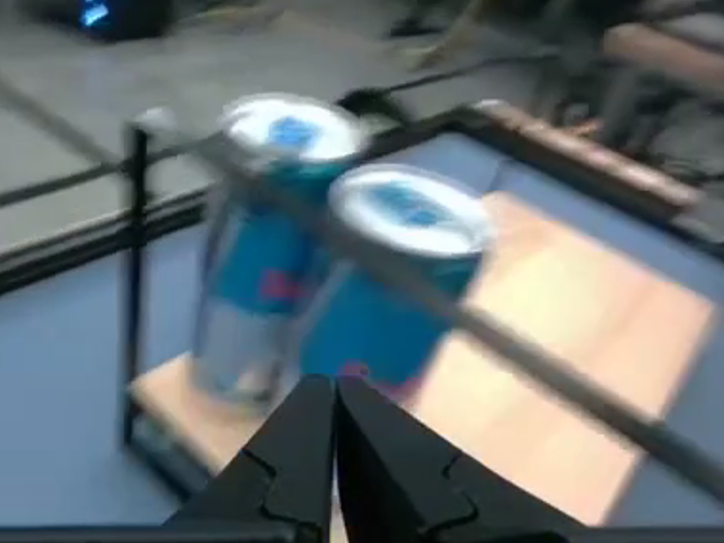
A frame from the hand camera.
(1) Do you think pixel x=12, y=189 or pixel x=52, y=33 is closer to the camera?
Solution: pixel x=12, y=189
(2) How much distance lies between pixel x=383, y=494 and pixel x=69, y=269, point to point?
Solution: 0.398 meters
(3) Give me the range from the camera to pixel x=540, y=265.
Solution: 0.498 meters
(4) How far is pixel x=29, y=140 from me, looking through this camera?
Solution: 2.248 meters
